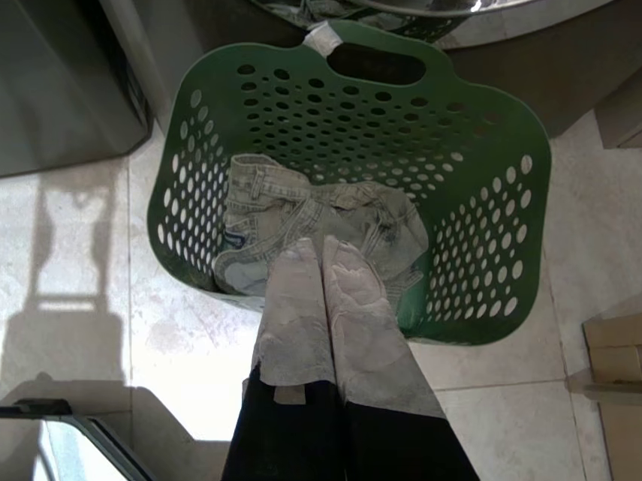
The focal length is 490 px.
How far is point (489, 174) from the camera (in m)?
0.589
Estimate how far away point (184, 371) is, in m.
0.740
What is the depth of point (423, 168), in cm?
66.7
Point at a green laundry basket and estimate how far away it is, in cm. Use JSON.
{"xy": [438, 137], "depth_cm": 59.4}
